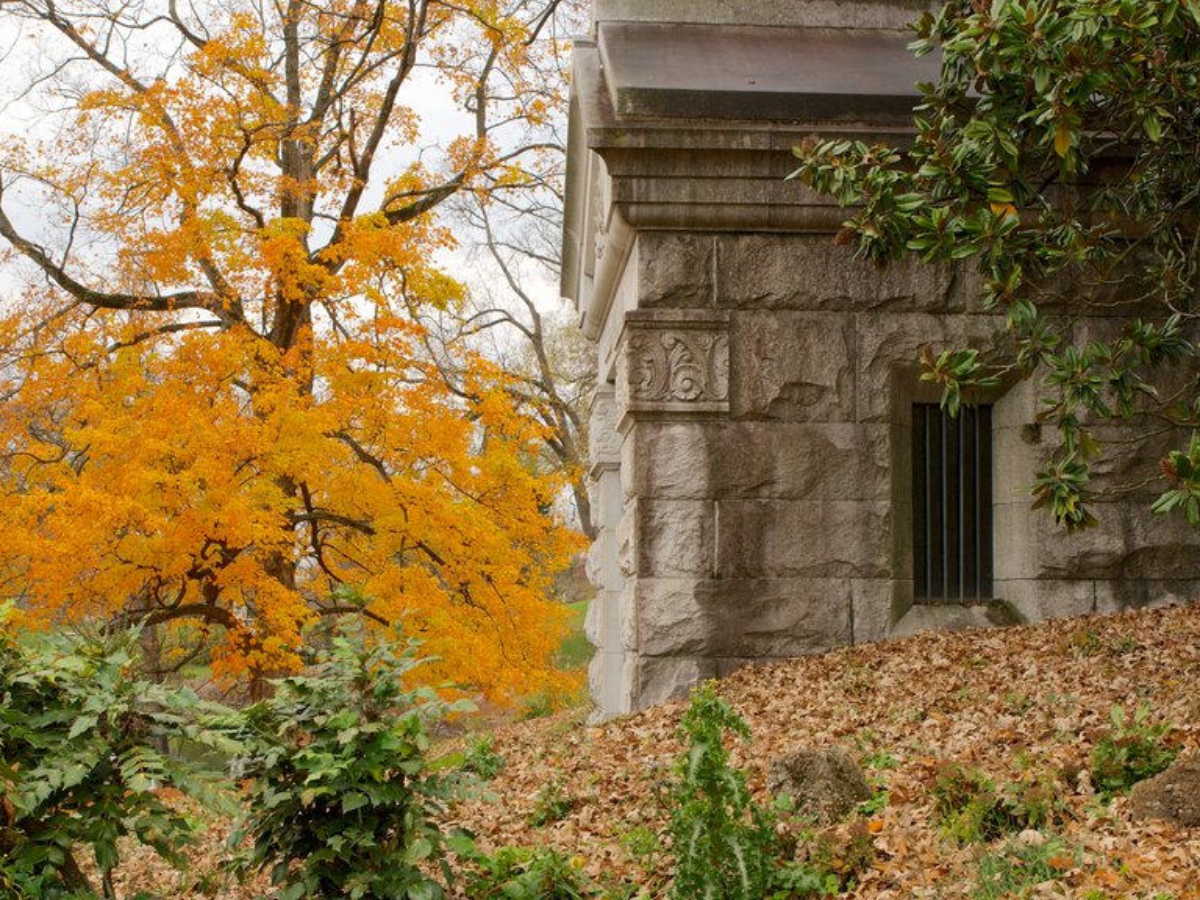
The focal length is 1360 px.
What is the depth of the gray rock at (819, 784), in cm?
477.7
